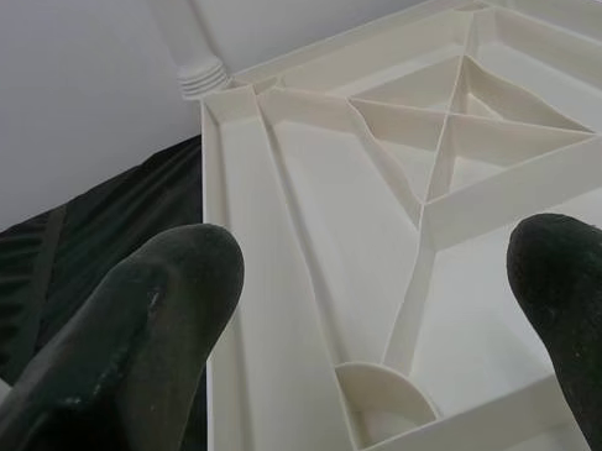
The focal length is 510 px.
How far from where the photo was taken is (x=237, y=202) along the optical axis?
343mm

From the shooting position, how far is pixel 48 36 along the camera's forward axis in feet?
1.491

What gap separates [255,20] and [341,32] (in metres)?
0.091

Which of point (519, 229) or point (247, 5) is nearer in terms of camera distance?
point (519, 229)

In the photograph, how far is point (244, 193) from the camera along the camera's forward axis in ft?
1.148

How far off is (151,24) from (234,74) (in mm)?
90

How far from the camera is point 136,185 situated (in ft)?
1.528

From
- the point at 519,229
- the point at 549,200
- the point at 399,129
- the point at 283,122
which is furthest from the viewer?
the point at 283,122

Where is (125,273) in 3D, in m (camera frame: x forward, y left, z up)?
(0.074, 0.025, -0.007)

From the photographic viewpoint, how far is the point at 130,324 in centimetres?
6.4

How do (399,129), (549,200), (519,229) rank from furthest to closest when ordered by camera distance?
(399,129) > (549,200) > (519,229)

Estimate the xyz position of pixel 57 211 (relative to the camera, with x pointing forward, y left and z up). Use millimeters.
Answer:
(495, 234, 13)

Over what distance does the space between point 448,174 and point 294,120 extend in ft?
0.598

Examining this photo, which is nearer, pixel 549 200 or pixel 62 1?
pixel 549 200

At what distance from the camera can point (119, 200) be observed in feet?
1.490

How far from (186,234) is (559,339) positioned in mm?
68

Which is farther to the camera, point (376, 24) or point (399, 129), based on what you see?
point (376, 24)

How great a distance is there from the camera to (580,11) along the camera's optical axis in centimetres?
37.2

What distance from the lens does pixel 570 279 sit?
79 mm

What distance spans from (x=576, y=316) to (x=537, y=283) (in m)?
0.014

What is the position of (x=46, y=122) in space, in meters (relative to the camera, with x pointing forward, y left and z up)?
(0.487, 0.243, 0.098)

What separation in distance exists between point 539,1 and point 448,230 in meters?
0.313

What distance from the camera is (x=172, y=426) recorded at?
74 mm
